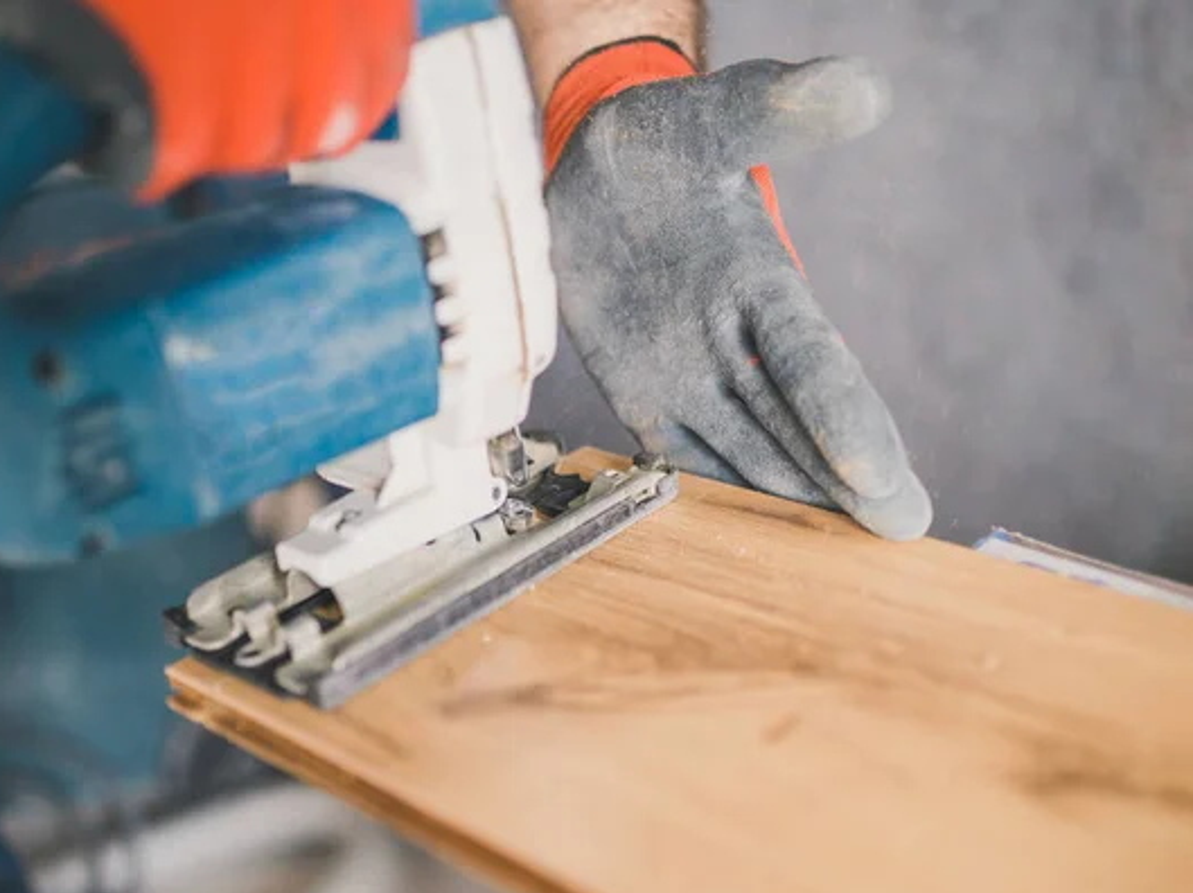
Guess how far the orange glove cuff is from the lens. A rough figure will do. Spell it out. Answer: Fifty-three centimetres
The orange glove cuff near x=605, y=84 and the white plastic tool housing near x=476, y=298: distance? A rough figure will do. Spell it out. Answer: Sixteen centimetres
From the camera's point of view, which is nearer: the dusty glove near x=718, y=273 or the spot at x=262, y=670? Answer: The spot at x=262, y=670
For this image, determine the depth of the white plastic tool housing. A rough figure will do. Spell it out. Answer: Forty centimetres
